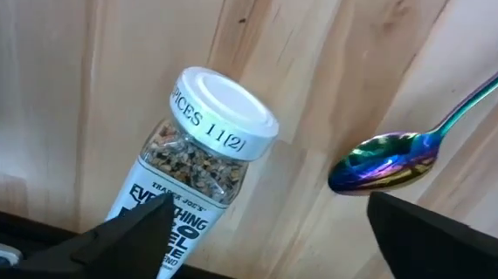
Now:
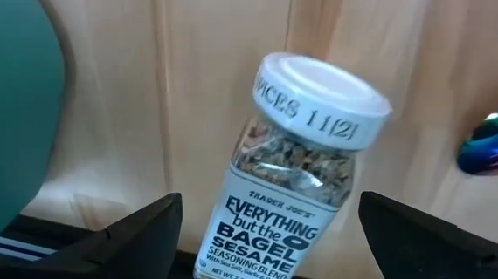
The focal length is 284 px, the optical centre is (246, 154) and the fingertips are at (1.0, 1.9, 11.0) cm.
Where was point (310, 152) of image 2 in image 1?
[210, 156]
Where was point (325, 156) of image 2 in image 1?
[221, 161]
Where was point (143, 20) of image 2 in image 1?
[76, 6]
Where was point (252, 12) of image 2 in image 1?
[182, 26]
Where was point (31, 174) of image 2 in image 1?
out of view
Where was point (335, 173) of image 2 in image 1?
[228, 177]
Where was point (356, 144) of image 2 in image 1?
[243, 156]
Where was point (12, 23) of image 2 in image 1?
out of view
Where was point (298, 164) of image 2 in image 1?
[199, 165]
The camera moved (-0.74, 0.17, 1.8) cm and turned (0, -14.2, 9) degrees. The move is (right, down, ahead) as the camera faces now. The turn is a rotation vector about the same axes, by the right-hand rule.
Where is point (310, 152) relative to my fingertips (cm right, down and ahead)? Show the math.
Same point in image 1: (210, 156)
Lens distortion: small
With the camera's turn undone = (210, 156) rotated by (0, 14.2, -9) degrees = (281, 156)
Parallax in x = 281 − 310 = -29 px
Pixels from centre = 281 − 246 = 35 px
Depth = (focal length × move right − pixels from centre × move ahead) / parallax = (284 × (-0.74) − 35 × 1.8) / (-29) = (-210.16 − 63) / (-29) = -273.16 / (-29) = 9.4 cm
Right of the camera = (x − centre x) × depth / focal length = (310 − 246) × 9.4 / 284 = 2.1 cm
Down from the camera = (y − centre y) × depth / focal length = (152 − 154) × 9.4 / 284 = -0.1 cm
From the fingertips = (right, down, depth) − fingertips = (2.1, -0.1, 9.4) − (1.0, 1.9, 11.0) = (1.1, -2.0, -1.6) cm
Between the fingers? no
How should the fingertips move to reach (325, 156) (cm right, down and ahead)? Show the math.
Same point in image 1: (221, 161)
Lens distortion: small
With the camera's turn undone = (221, 161) rotated by (0, 14.2, -9) degrees = (293, 159)
Parallax in x = 293 − 325 = -32 px
Pixels from centre = 293 − 246 = 47 px
Depth = (focal length × move right − pixels from centre × move ahead) / parallax = (284 × (-0.74) − 47 × 1.8) / (-32) = (-210.16 − 84.6) / (-32) = -294.76 / (-32) = 9.2 cm
Right of the camera = (x − centre x) × depth / focal length = (325 − 246) × 9.2 / 284 = 2.6 cm
Down from the camera = (y − centre y) × depth / focal length = (156 − 154) × 9.2 / 284 = 0.1 cm
From the fingertips = (right, down, depth) − fingertips = (2.6, 0.1, 9.2) − (1.0, 1.9, 11.0) = (1.6, -1.8, -1.8) cm
Between the fingers? no
